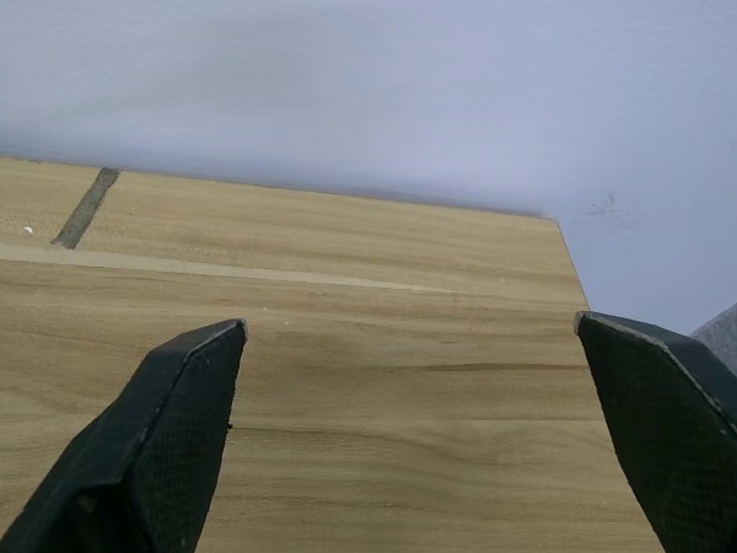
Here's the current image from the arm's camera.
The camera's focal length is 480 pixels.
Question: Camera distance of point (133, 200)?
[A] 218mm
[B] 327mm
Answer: [A] 218mm

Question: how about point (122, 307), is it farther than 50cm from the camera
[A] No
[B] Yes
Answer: [A] No

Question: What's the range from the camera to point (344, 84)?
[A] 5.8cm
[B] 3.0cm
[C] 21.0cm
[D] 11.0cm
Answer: [C] 21.0cm

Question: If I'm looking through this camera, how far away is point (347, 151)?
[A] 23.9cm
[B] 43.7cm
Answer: [A] 23.9cm

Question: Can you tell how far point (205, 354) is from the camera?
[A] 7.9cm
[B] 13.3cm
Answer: [A] 7.9cm

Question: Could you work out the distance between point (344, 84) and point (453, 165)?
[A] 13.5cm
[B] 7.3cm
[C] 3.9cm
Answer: [B] 7.3cm

